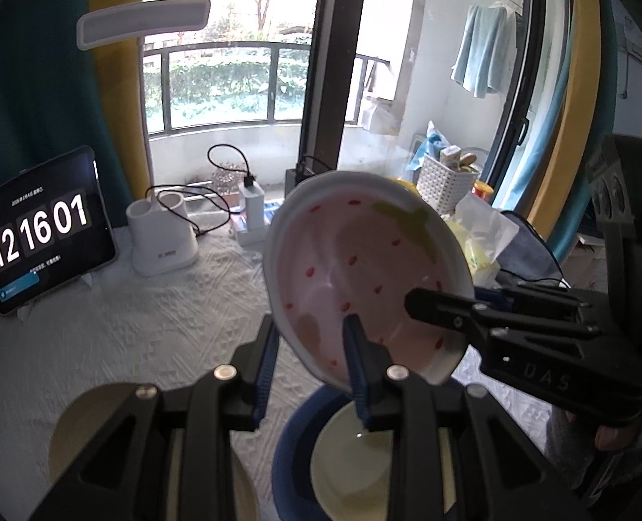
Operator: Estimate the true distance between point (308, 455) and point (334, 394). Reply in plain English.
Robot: It's about 47 mm.
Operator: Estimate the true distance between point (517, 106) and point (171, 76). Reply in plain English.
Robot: It's about 1872 mm.
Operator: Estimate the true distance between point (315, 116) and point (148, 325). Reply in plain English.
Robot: It's about 470 mm.
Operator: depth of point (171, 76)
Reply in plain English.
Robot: Its depth is about 1203 mm.
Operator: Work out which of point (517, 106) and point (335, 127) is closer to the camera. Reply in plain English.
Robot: Point (335, 127) sits closer.
